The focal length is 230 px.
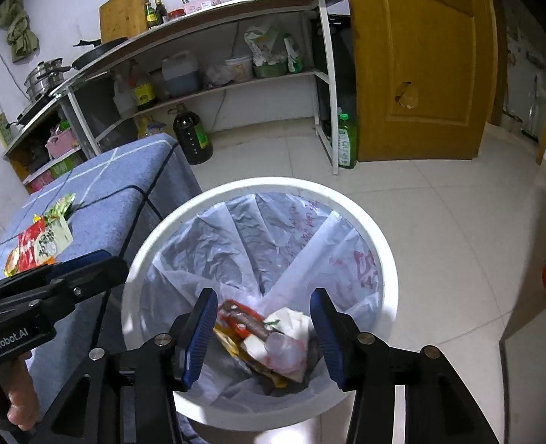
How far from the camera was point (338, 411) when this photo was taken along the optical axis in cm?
35.9

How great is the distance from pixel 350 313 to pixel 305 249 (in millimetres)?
87

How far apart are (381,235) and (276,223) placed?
0.426 ft

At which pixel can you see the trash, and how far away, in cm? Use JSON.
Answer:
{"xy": [263, 341], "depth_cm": 25.5}

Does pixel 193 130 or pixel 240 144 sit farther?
pixel 240 144

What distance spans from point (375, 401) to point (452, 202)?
99.9cm

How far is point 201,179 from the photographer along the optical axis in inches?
42.14

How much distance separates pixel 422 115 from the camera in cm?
79.8

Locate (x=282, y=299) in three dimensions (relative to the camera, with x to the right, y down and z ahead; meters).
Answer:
(0.014, 0.103, 0.301)

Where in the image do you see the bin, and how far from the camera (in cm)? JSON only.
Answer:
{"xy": [388, 254], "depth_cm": 16.9}

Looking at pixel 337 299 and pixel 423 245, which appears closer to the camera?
pixel 337 299

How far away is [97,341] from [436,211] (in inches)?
38.30

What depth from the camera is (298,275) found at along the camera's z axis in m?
0.28

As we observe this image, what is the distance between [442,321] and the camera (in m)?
0.45

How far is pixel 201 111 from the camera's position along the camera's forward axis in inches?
44.08

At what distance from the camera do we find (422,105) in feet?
2.52

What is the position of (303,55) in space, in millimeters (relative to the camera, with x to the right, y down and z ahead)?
(149, -772, 869)

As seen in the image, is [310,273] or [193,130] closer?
[310,273]

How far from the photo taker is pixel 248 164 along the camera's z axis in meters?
1.09
